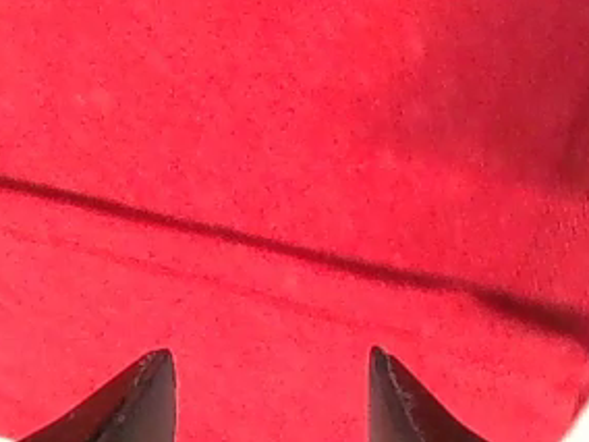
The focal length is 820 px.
Find the depth of the spot at pixel (303,191). I need it in m. 0.184
What's the camera's distance to the spot at pixel (7,409) in m? 0.289
What depth would a depth sensor at the camera report for the spot at pixel (166,117) in m? 0.178
camera to the spot at pixel (77,48) distance pls
I need it in m. 0.172
The spot at pixel (536,337) — depth in m? 0.197
